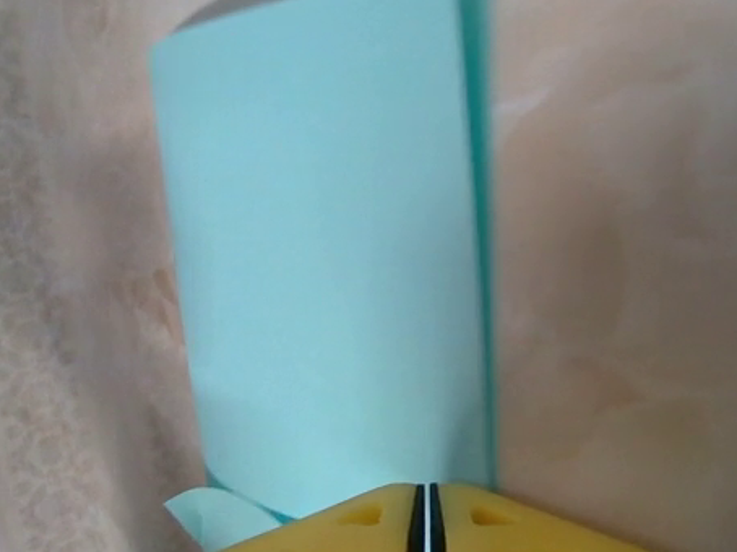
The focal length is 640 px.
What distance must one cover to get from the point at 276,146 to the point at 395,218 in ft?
0.11

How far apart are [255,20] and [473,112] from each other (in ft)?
0.17

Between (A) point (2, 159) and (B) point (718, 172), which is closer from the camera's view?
(B) point (718, 172)

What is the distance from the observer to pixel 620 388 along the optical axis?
71 millimetres

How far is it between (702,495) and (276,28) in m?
0.09

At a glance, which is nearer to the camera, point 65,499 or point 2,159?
point 2,159

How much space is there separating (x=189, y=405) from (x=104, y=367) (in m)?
0.07

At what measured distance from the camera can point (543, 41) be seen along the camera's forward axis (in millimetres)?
71

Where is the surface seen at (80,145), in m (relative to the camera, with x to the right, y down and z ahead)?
(-0.089, -0.041, 0.206)

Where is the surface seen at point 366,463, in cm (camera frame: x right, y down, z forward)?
(0.0, 3.3, 11.1)

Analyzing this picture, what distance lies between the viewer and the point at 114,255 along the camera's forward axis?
0.20 metres

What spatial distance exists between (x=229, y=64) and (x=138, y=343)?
103 mm

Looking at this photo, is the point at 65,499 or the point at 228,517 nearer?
the point at 228,517

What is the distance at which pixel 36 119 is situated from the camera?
24.0 cm

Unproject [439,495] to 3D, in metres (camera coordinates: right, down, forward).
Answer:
(0.010, 0.030, 0.086)

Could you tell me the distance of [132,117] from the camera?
169 millimetres

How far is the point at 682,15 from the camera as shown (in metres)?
0.06

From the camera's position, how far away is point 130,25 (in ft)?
0.52

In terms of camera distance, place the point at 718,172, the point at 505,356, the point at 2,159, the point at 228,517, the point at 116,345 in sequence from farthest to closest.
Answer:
the point at 2,159, the point at 116,345, the point at 228,517, the point at 505,356, the point at 718,172

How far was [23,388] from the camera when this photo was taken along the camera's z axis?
35.4 centimetres

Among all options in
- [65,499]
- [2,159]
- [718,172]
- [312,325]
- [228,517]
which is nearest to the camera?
[718,172]

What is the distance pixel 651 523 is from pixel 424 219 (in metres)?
0.05

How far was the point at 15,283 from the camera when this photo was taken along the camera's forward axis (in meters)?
0.32
